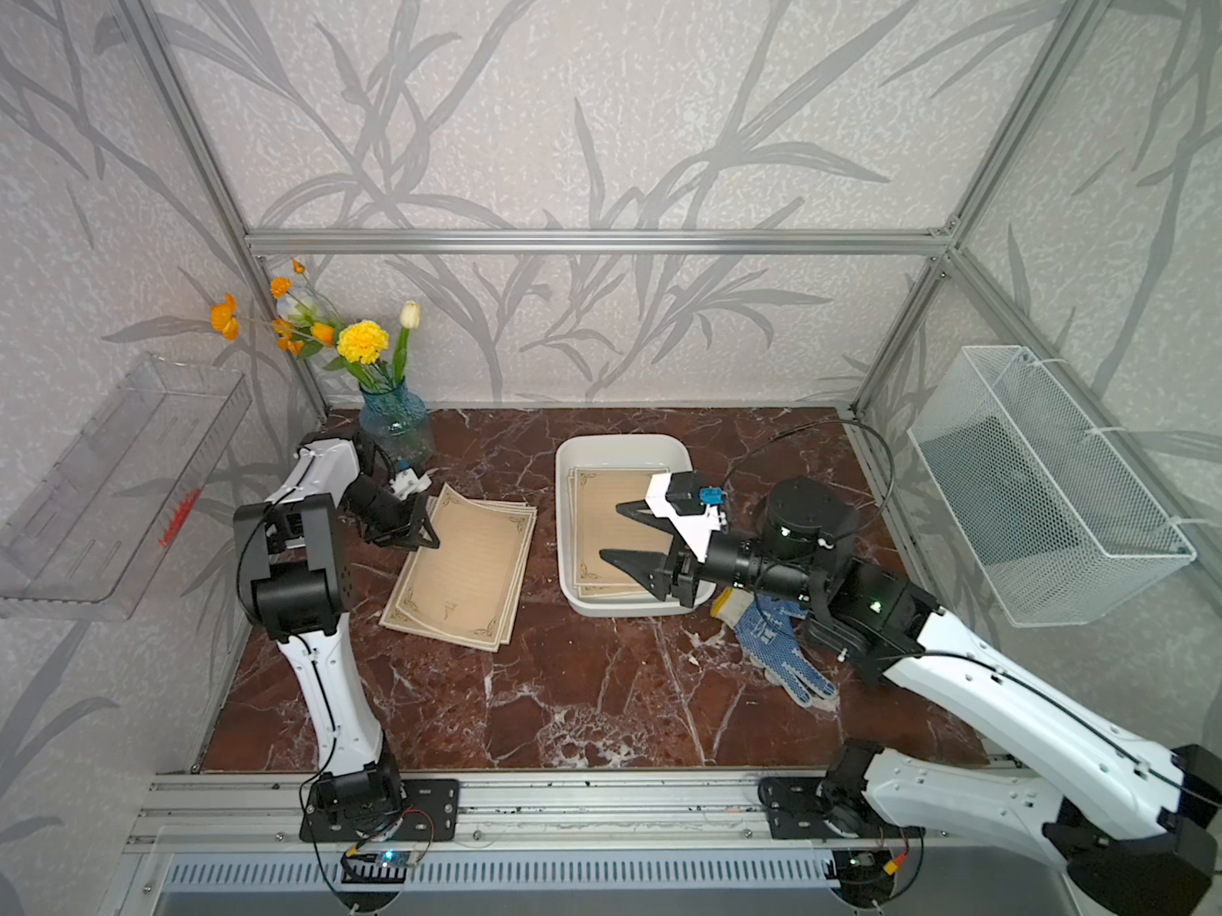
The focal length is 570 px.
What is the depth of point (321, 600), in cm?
56.3
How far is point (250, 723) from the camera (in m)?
0.85
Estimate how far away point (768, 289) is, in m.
1.06
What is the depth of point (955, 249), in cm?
95.4
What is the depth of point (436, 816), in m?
0.74
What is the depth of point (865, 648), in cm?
46.9
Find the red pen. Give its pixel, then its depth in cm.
(182, 509), 67.4 cm
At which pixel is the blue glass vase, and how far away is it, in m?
(390, 406), 1.040 m
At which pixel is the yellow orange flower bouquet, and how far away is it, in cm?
(302, 318), 101.5 cm
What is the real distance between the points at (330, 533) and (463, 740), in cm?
42.0
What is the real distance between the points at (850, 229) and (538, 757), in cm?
98.3
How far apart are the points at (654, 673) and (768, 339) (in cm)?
69.8
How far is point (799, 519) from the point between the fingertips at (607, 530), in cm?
20.3
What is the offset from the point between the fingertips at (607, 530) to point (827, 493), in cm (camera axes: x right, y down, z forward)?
17.8, -4.8, -12.0
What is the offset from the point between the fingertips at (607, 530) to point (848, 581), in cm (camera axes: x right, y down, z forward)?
21.0, 3.4, -9.0
